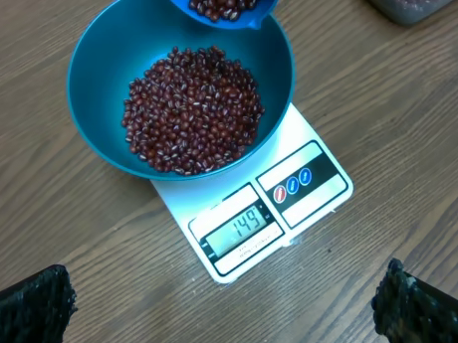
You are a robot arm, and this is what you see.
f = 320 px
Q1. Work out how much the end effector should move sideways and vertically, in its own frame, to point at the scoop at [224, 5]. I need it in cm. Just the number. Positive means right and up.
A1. [-0.5, 7.7]

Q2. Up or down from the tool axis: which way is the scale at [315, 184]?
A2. down

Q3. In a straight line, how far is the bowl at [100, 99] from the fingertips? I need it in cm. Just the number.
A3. 22.7

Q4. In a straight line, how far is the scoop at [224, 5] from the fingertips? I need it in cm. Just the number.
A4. 22.5

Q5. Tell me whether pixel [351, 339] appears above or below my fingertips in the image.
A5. below

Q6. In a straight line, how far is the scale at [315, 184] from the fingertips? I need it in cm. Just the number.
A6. 21.6

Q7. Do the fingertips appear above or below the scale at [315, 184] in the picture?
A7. below

